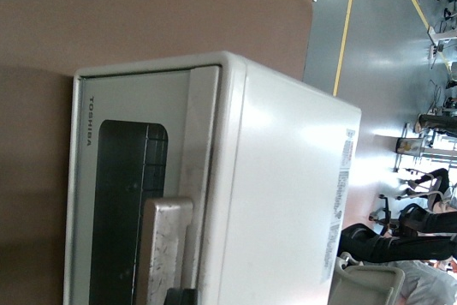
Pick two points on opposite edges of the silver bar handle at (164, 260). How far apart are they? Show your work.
Real size ~ 2.5 cm
Endpoints: (139, 258), (182, 262)
Size in pixels = sqrt((182 - 139)**2 + (262 - 258)**2) = 43 px
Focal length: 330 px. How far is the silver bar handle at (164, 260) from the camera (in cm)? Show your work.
Depth = focal length * real size / size in pixels = 330 * 2.5 / 43 = 19.2 cm
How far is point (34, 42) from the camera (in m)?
0.285
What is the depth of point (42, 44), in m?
0.290
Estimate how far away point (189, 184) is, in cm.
19.4
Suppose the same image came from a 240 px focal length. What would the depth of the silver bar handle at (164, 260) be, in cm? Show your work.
Depth = focal length * real size / size in pixels = 240 * 2.5 / 43 = 14.0 cm
